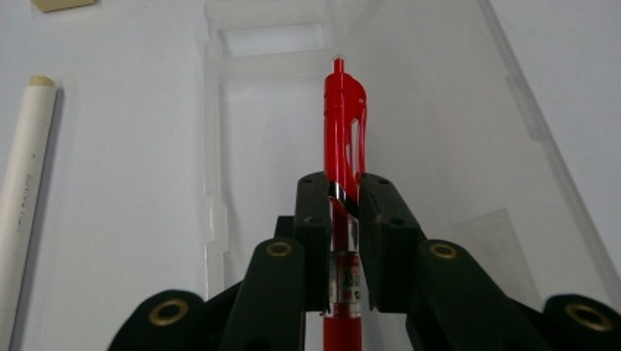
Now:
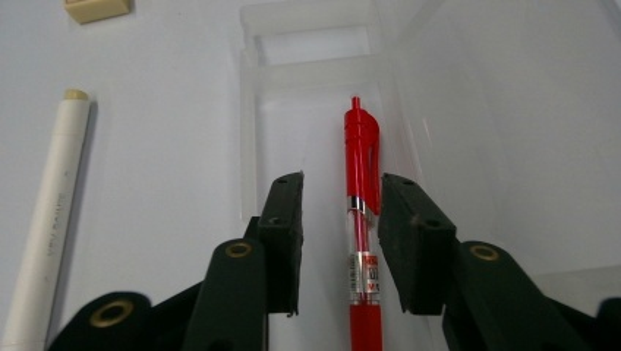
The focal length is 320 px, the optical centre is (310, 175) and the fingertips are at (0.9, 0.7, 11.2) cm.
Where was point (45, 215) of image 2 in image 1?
[13, 194]
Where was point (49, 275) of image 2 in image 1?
[18, 251]
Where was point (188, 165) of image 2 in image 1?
[155, 150]
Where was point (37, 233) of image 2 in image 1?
[6, 210]
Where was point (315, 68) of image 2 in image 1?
[275, 60]
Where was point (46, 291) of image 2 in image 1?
[16, 265]
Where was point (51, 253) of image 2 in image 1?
[21, 230]
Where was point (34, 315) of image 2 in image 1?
[5, 286]
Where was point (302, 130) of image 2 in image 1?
[263, 118]
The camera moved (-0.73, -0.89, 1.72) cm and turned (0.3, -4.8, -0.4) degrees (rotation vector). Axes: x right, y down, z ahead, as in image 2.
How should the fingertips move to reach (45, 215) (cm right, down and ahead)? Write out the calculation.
In image 1: (13, 194)
Lens distortion: small
Without the rotation = (13, 194) rotated by (-0.3, 4.8, 0.4) degrees = (59, 192)
Parallax in y = 192 − 215 = -23 px
Pixels from centre = 192 − 175 = 17 px
Depth = (focal length × move down − pixels from centre × move ahead) ÷ parallax = (320 × (-0.89) − 17 × 1.72) ÷ (-23) = (-284.8 − 29.24) ÷ (-23) = -314.04 ÷ (-23) = 13.7 cm
Right of the camera ≈ -11.5 cm
Down from the camera ≈ 1.7 cm
Offset = (right, down, depth) − fingertips = (-11.5, 1.7, 13.7) − (0.9, 0.7, 11.2) = (-12.4, 1.0, 2.5) cm
If I closed now, would that point be between the fingertips? no
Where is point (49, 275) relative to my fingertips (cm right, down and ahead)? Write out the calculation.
In image 1: (18, 251)
Lens distortion: small
Without the rotation = (18, 251) rotated by (-0.3, 4.8, 0.4) degrees = (63, 246)
Parallax in y = 246 − 275 = -29 px
Pixels from centre = 246 − 175 = 71 px
Depth = (focal length × move down − pixels from centre × move ahead) ÷ parallax = (320 × (-0.89) − 71 × 1.72) ÷ (-29) = (-284.8 − 122.12) ÷ (-29) = -406.92 ÷ (-29) = 14.0 cm
Right of the camera ≈ -11.6 cm
Down from the camera ≈ 4.5 cm
Offset = (right, down, depth) − fingertips = (-11.6, 4.5, 14.0) − (0.9, 0.7, 11.2) = (-12.5, 3.8, 2.8) cm
If I closed now, would that point be between the fingertips? no
